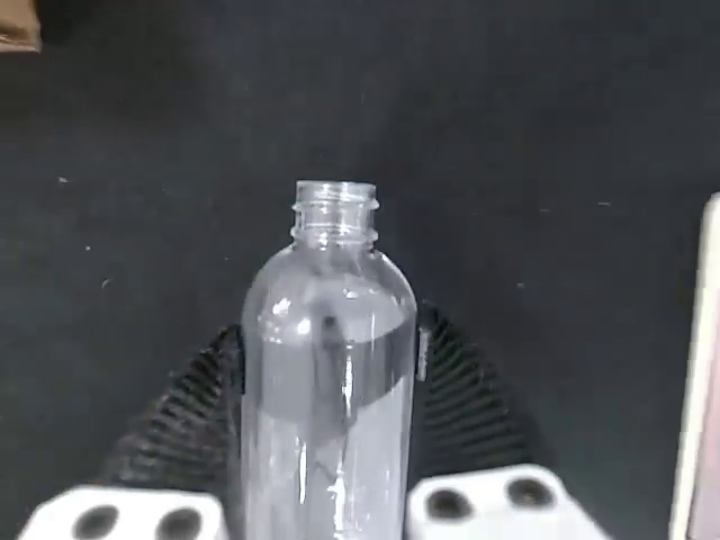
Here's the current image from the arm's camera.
Quick one: depth of point (63, 441)? Measure in cm. Roughly is fine. Leave out the unit. -> 18
Quick one: depth of point (163, 509)? Measure in cm. Roughly is fine. Leave out the unit. -> 8
Quick one: depth of point (546, 506)? Measure in cm. Roughly is fine. Leave out the unit. -> 8
Quick one: depth of point (519, 511)? Measure in cm. Roughly is fine. Leave out the unit. -> 8
